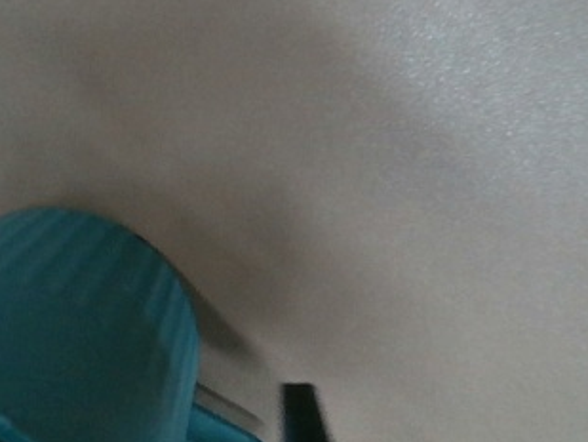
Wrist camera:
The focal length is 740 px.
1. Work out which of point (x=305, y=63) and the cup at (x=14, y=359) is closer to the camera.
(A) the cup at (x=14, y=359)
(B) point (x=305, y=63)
A
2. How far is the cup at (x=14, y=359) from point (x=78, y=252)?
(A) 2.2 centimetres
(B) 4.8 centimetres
B
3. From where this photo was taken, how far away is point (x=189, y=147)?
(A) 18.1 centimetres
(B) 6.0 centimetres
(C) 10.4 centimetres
A
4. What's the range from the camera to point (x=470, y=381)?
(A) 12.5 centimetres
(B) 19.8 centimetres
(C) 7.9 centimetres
B
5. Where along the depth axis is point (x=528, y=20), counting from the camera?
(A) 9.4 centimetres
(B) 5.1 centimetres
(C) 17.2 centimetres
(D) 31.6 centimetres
C
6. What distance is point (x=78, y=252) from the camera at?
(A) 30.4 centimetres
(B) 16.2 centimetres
B
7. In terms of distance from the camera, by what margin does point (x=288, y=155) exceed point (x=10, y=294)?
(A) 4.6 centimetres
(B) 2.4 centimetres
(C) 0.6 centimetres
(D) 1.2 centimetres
A
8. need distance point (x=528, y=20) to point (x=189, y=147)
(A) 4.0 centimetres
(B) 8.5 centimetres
B
